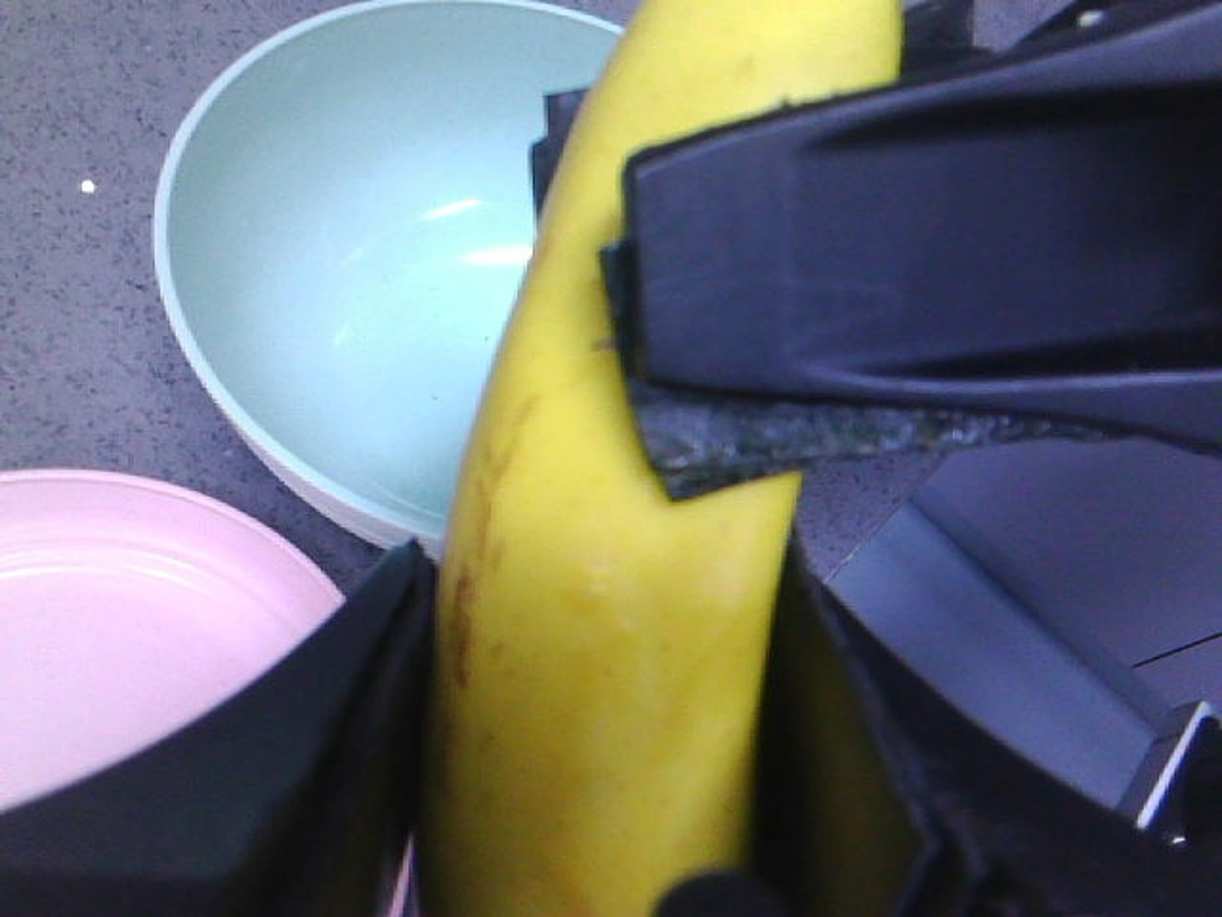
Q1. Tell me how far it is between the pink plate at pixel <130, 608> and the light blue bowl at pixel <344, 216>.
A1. Roughly 147 millimeters.

